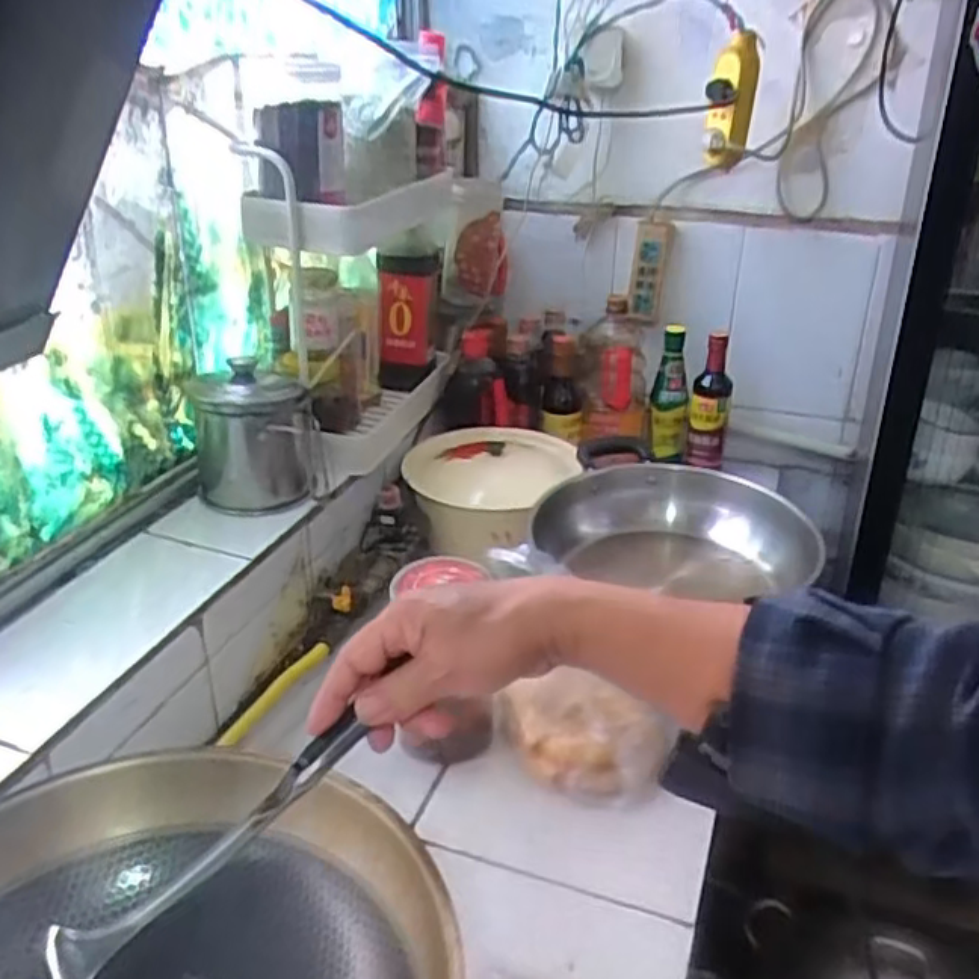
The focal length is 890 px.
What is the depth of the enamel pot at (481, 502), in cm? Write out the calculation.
Edges: (400, 468), (583, 468)
Physical size: about 25.0 cm
Size in pixels = 583 - 400 = 183 px
Distance from the camera = focal length * physical size / size in pixels = 890 * 25.0 / 183 = 121.6 cm
